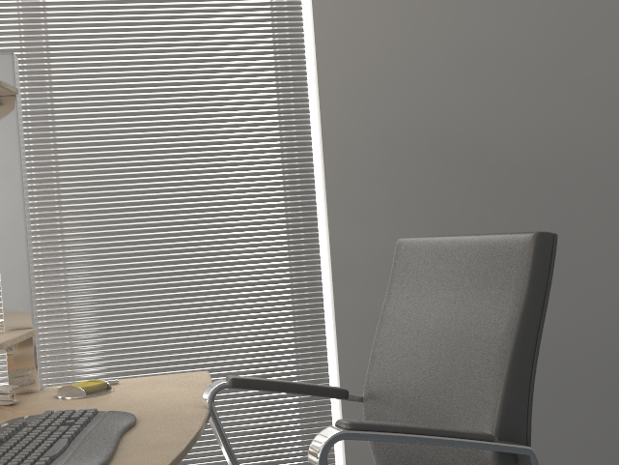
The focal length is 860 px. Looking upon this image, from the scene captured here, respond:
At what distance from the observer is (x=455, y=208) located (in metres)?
3.20

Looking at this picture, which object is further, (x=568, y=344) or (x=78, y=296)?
(x=568, y=344)

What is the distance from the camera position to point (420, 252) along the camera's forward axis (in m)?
1.81

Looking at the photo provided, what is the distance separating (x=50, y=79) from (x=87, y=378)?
106 cm

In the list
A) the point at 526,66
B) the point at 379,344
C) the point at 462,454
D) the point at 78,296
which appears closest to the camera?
the point at 462,454

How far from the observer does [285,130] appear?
315 centimetres

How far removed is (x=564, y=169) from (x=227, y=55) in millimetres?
1345

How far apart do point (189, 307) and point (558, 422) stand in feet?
4.81

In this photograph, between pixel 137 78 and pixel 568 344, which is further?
pixel 568 344

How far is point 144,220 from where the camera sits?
305 cm

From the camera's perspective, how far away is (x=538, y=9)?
327cm

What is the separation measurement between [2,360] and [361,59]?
5.46 feet

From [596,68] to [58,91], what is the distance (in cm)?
201

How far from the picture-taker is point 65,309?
3.00m

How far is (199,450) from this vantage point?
3.08m

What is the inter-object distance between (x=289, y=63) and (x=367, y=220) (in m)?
0.65

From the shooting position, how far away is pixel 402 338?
1777 mm

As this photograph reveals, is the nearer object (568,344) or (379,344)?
(379,344)

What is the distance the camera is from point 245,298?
3125 mm

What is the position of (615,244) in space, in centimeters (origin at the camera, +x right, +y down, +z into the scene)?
(118, 4, 331)

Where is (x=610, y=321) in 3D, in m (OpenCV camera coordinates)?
(1.16, 0.34, 3.31)

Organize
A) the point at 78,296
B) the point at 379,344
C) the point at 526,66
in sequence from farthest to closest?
1. the point at 526,66
2. the point at 78,296
3. the point at 379,344

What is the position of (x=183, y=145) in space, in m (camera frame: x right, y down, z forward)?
(-0.45, -0.31, 3.08)
